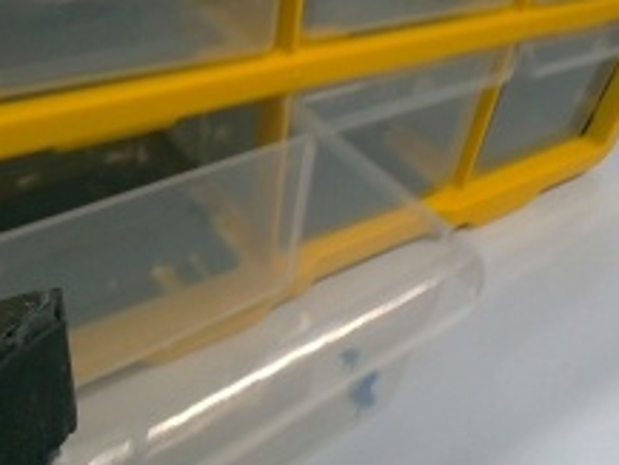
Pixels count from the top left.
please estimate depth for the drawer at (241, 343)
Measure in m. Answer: ~0.27 m
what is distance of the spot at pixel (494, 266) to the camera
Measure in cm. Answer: ~33 cm
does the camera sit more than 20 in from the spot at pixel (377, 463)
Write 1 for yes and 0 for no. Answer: 0
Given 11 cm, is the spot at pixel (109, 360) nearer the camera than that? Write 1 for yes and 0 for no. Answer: 0
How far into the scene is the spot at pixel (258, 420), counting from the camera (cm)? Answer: ~13 cm
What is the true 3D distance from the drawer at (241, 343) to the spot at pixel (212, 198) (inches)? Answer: ~4 in
